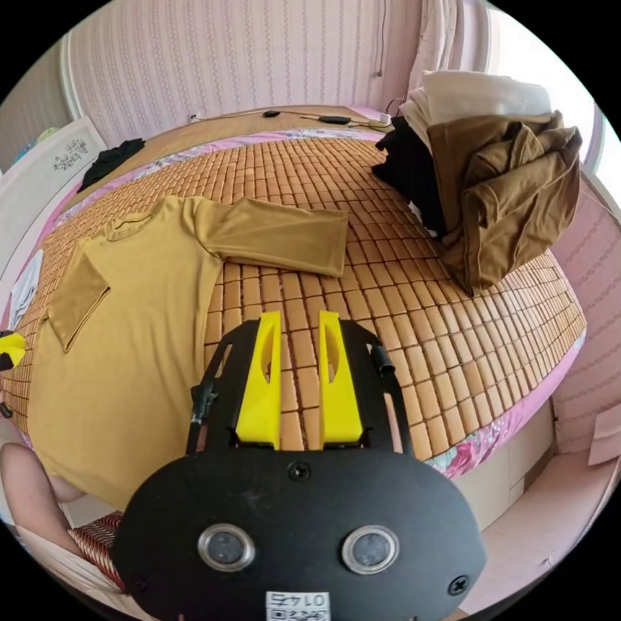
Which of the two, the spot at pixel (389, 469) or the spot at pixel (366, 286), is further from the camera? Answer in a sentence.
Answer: I think the spot at pixel (366, 286).
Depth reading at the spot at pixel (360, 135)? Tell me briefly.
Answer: 653 mm from the camera.
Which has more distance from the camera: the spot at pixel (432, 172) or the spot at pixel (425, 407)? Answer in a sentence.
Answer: That would be the spot at pixel (432, 172).
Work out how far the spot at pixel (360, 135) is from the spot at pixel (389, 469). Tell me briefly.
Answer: Just about 1010 mm.
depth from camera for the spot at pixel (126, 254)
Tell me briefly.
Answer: Around 307 mm.
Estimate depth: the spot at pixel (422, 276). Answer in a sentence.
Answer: The depth is 285 mm.
